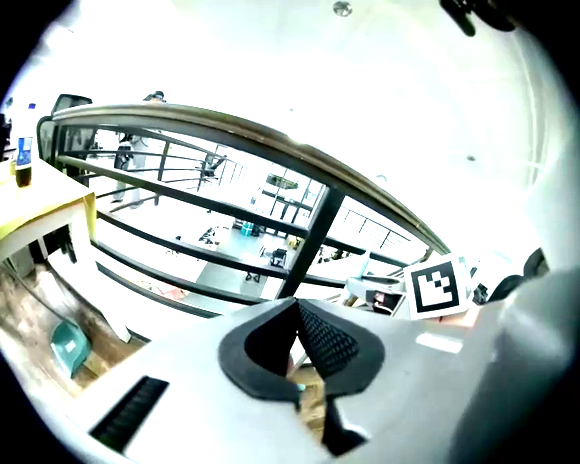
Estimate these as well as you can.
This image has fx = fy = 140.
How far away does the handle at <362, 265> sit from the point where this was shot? ~0.24 m.
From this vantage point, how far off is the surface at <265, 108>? ~3.05 m.
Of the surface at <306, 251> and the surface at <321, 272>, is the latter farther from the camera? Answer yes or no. Yes.
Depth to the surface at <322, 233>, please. ~0.43 m.
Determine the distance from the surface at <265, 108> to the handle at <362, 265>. ~4.60 m.
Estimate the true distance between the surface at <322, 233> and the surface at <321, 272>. ~1.94 m.
